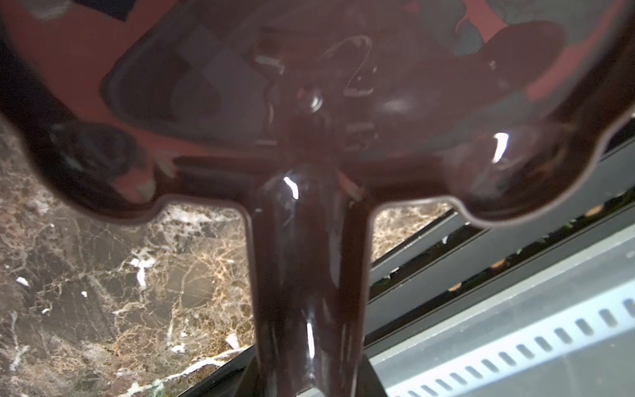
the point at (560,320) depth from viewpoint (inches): 6.3
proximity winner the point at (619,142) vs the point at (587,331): point at (619,142)
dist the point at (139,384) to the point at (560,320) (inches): 11.5
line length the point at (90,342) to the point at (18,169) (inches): 5.0
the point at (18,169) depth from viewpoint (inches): 5.1
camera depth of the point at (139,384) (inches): 8.7
